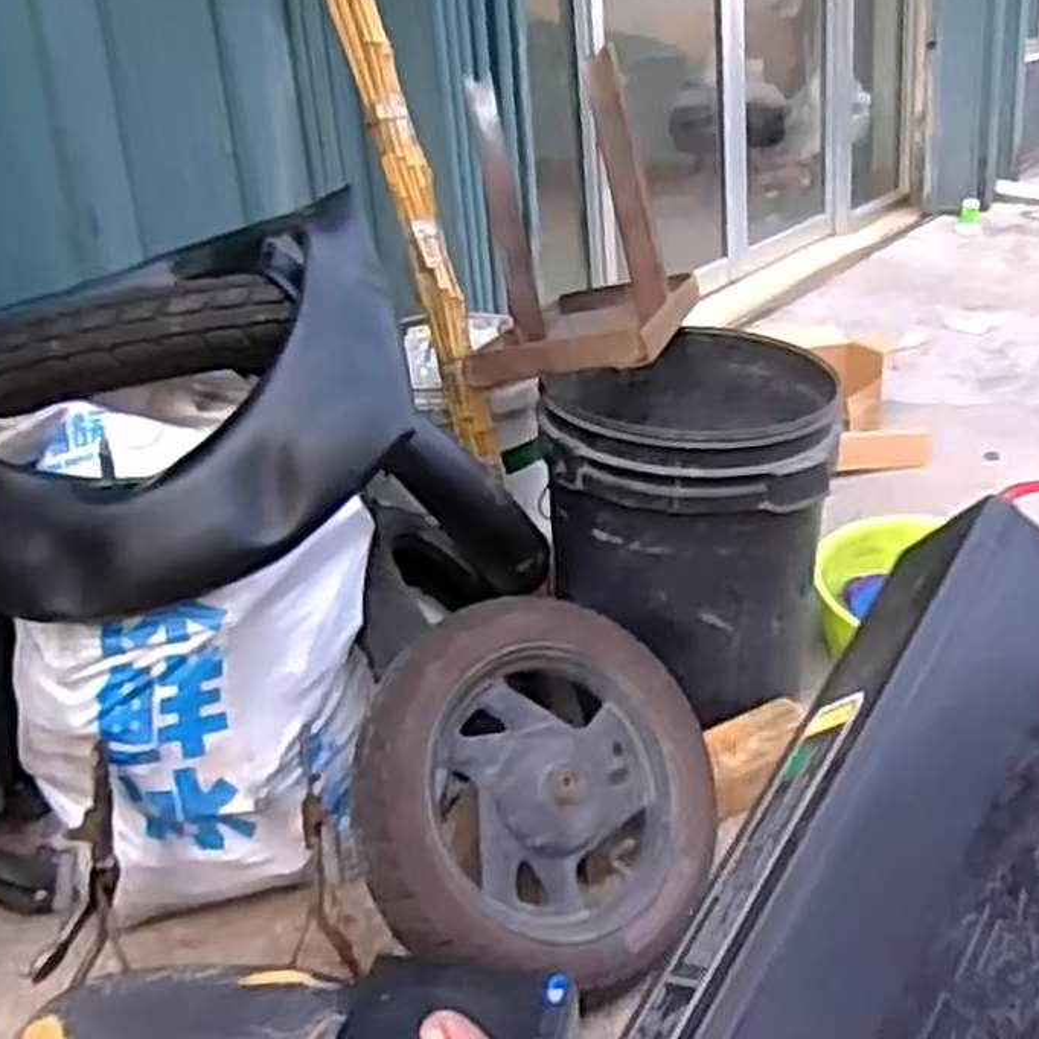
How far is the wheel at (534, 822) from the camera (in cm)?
108.4
